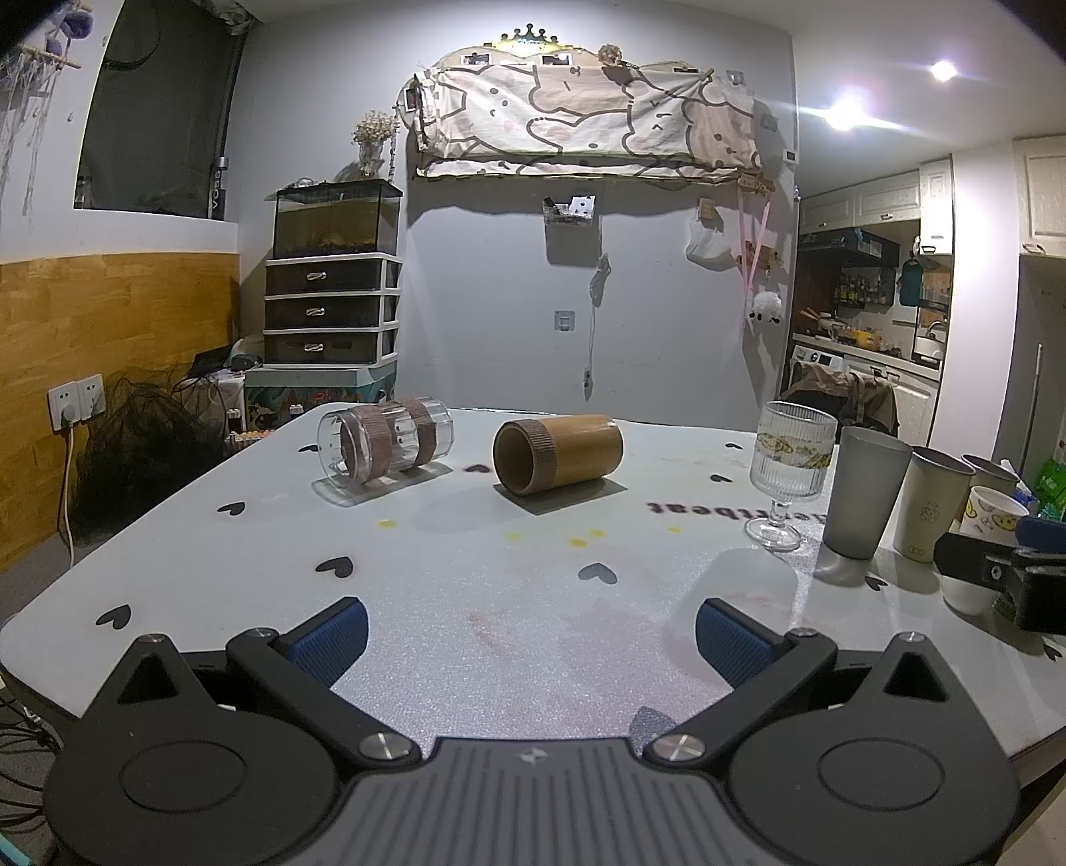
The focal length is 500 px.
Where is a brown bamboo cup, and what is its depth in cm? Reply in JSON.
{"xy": [557, 453], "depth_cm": 46.4}
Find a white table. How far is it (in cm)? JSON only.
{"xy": [468, 586], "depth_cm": 33.6}
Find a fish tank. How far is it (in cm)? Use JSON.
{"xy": [336, 226], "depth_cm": 106.8}
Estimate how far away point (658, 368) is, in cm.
134.8
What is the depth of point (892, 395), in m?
1.277
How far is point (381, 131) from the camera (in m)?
1.026
